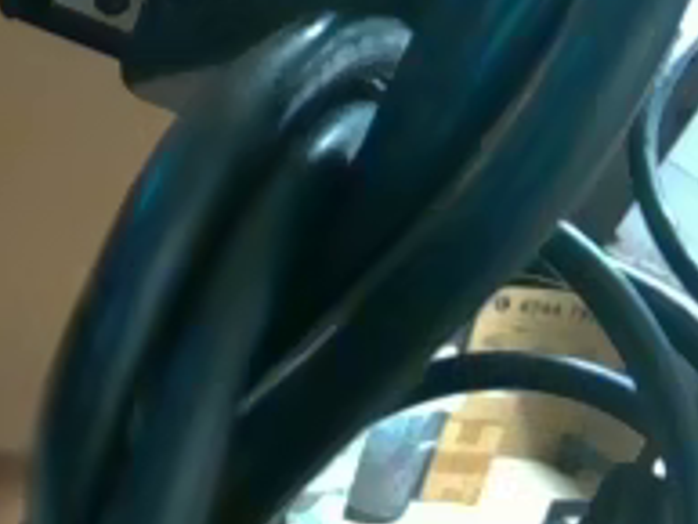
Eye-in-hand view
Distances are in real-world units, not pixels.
point <56, 164> to point <146, 489> straight line: 33 in
distance from camera to point <146, 489>: 3 in
point <367, 110> camera depth: 4 in
camera range to point <475, 70>: 4 in
further back: point <403, 478> or point <551, 164>: Point <403, 478>
line length point <403, 478> to point <555, 84>: 106 in
depth to point <56, 164>: 35 in
